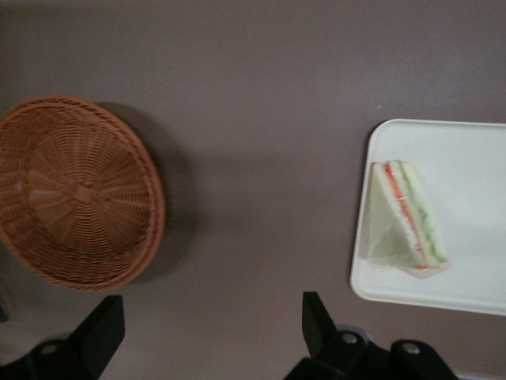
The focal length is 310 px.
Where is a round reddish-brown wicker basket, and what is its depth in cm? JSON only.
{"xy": [83, 203], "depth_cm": 47.9}
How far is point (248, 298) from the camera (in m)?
0.50
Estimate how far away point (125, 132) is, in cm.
40.0
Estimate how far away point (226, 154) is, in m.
0.45
